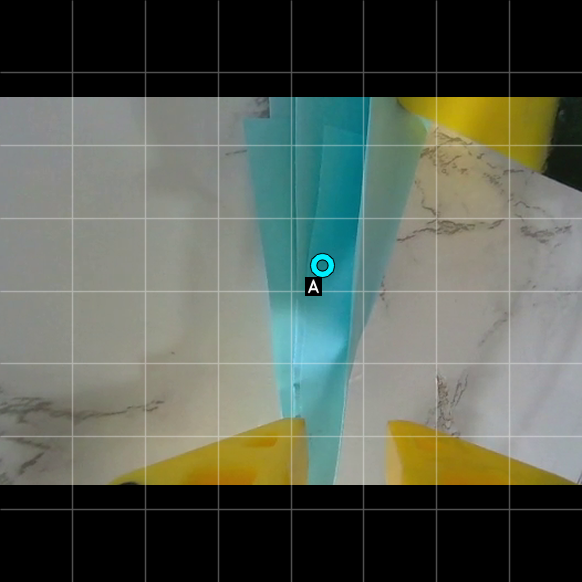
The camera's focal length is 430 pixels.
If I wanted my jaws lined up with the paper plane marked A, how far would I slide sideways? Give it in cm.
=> left by 0.6cm
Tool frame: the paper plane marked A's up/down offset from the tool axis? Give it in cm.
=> up by 3.0cm
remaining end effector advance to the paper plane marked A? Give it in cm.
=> 2.7cm
